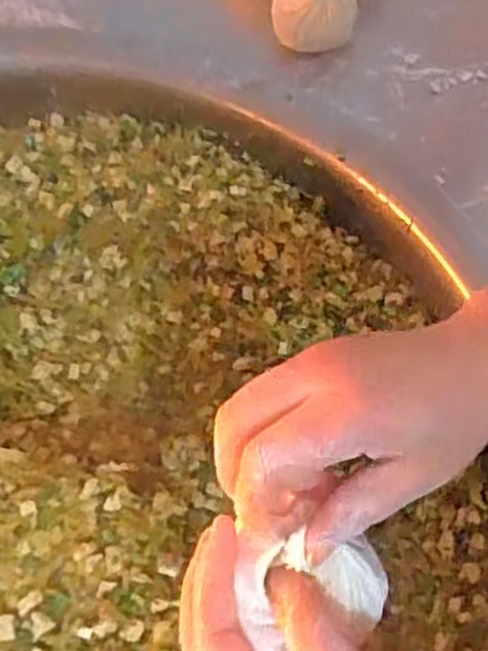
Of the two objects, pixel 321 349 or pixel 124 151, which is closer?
pixel 321 349

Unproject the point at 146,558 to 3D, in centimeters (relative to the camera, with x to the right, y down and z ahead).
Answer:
(-5.1, 12.9, 46.8)

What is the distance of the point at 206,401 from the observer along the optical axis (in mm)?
587

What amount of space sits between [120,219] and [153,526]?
0.720ft

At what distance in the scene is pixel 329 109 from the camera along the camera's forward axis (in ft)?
2.000

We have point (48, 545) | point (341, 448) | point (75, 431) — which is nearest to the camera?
point (341, 448)

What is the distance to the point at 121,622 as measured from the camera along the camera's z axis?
1.505 feet

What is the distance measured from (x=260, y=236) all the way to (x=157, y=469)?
0.598 ft

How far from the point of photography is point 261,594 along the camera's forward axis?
0.327 m

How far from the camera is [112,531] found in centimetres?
47.3

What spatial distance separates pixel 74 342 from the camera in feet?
1.996

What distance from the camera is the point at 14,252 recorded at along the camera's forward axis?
611 millimetres

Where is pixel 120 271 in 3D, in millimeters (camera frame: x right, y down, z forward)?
(-89, -42, 601)

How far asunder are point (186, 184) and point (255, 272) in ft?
0.260

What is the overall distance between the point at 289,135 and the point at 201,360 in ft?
0.586

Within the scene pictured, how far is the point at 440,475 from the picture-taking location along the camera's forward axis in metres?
0.310

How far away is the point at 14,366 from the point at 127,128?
0.197 meters

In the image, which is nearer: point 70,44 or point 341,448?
point 341,448

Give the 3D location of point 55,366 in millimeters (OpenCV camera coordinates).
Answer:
(-132, 27, 594)

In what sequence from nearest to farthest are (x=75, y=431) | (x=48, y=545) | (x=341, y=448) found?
(x=341, y=448) < (x=48, y=545) < (x=75, y=431)

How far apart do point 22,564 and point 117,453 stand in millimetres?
113

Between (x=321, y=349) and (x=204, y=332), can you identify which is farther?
(x=204, y=332)

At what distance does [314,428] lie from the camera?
298mm
